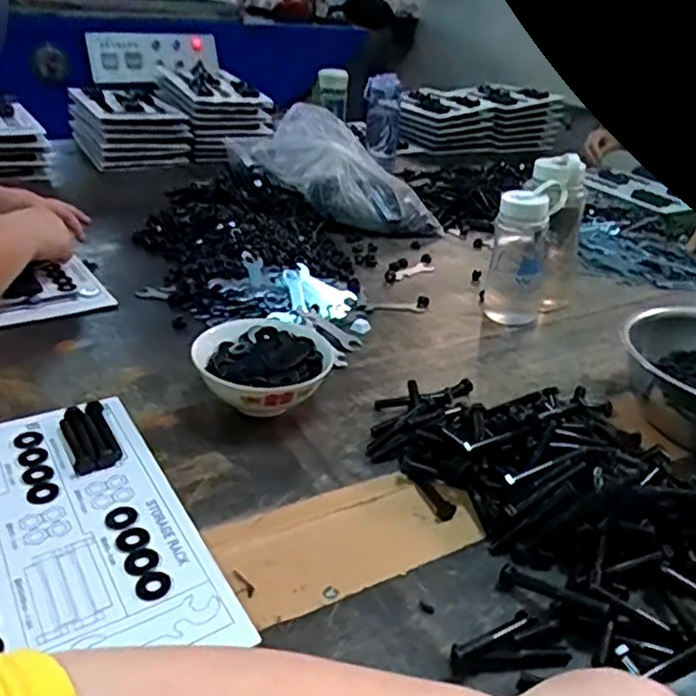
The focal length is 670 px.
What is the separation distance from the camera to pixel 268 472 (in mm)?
606

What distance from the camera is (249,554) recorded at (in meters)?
0.508

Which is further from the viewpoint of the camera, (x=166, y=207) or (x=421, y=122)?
(x=421, y=122)

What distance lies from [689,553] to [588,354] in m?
0.374

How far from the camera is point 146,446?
0.626 m

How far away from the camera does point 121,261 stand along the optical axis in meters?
1.072

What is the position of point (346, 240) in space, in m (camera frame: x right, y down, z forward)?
(-0.002, -0.186, 1.157)

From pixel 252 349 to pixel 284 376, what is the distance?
8.0cm

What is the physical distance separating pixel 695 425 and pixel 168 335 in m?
0.602

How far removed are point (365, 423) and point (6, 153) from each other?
1034mm

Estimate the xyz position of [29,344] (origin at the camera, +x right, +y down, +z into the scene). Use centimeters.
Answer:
(-36.9, -0.4, 77.1)

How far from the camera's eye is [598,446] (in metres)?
0.586

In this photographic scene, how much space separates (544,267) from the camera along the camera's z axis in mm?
924

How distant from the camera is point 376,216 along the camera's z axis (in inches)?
47.39

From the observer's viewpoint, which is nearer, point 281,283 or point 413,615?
point 413,615

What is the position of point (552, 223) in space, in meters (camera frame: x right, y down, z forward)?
(0.272, -0.165, 0.885)

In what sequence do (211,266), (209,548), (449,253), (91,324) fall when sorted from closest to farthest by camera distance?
(209,548) → (91,324) → (211,266) → (449,253)

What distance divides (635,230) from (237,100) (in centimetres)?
95.6

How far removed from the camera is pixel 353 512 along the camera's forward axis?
1.840 ft

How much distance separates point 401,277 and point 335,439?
0.457 m

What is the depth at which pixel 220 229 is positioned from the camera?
103.1cm

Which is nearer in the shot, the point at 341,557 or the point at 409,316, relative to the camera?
the point at 341,557

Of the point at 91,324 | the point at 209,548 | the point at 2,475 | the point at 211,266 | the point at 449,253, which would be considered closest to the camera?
the point at 209,548
